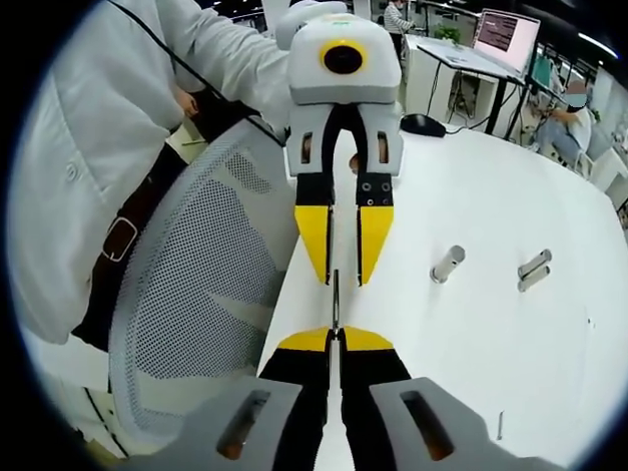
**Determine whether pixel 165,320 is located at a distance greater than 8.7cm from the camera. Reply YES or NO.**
YES

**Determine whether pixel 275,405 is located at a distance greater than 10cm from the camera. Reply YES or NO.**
NO

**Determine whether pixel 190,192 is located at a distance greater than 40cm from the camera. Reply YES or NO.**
NO

